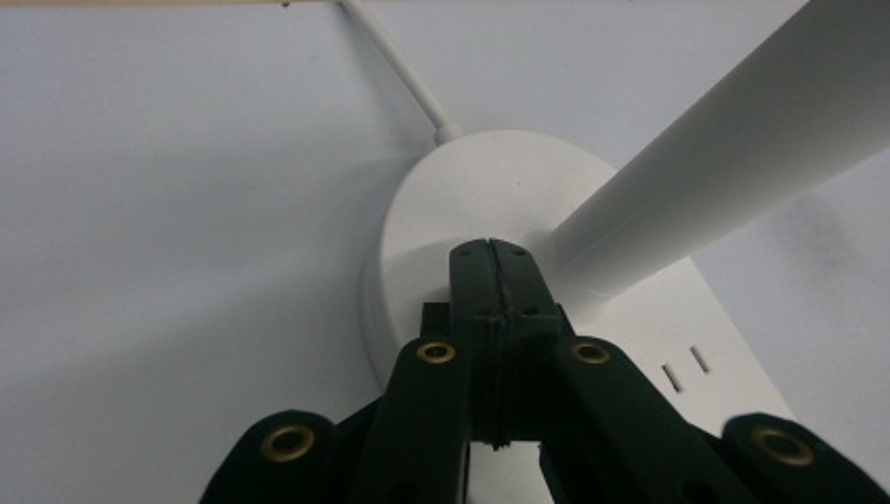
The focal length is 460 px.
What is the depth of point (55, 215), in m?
0.12
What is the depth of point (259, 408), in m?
0.12
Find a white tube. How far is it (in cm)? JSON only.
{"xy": [790, 120], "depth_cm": 6.1}
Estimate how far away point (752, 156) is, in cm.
6.7
